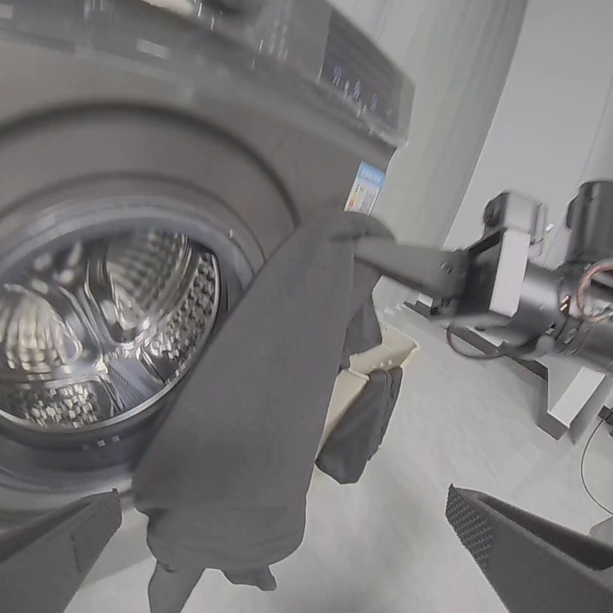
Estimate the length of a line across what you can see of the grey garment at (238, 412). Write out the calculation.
True span ~ 10.0 cm
Endpoints: (177, 395), (320, 436)
Span in pixels = sqrt((320 - 177)**2 + (436 - 395)**2) = 149 px
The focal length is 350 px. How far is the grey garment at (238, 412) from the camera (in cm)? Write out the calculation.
Depth = focal length * true span / span in pixels = 350 * 10.0 / 149 = 23.5 cm
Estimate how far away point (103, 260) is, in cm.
53.6
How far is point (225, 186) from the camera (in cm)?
28.8
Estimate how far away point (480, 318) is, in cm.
18.0
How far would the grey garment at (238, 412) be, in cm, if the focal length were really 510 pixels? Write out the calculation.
Depth = focal length * true span / span in pixels = 510 * 10.0 / 149 = 34.2 cm
